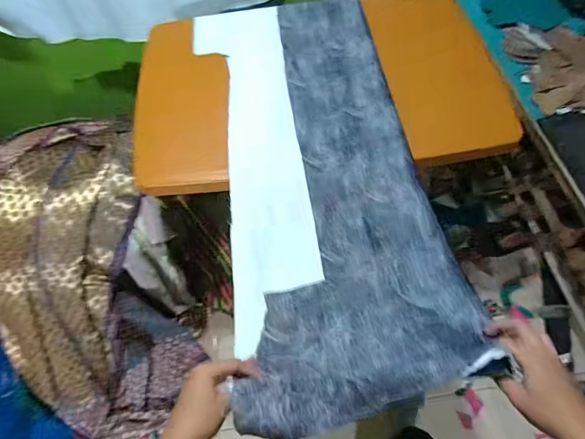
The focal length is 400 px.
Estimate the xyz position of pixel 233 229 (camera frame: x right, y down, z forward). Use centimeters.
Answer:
(-9.3, 1.4, 63.5)

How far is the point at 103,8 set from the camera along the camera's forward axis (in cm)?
98.9

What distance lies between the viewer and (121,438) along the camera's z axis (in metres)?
1.197

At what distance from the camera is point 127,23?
1027 millimetres

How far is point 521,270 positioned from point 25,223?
4.781 feet

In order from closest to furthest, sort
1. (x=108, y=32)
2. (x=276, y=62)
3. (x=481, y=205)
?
(x=276, y=62), (x=108, y=32), (x=481, y=205)

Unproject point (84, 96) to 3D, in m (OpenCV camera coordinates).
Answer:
(-0.694, -0.415, 1.296)

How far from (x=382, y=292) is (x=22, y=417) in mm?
1267

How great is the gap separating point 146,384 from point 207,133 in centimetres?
81.1

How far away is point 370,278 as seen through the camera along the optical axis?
22.80 inches

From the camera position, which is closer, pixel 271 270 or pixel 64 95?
pixel 271 270

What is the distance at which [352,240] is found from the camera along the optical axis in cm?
62.9

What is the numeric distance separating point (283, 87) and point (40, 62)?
2.952 feet

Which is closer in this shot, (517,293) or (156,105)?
(156,105)

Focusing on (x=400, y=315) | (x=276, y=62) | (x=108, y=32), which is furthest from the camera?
(x=108, y=32)

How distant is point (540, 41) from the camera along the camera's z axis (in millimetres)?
956

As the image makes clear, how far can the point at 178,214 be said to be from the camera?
120.6 cm

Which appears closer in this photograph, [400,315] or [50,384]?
[400,315]

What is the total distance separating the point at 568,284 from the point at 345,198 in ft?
2.729

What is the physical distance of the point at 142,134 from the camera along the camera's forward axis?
758 millimetres

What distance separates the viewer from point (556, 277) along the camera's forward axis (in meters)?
1.156

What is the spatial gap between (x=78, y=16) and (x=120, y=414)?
1.110 metres

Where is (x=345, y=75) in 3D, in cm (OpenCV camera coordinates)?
(11.2, -30.6, 81.2)
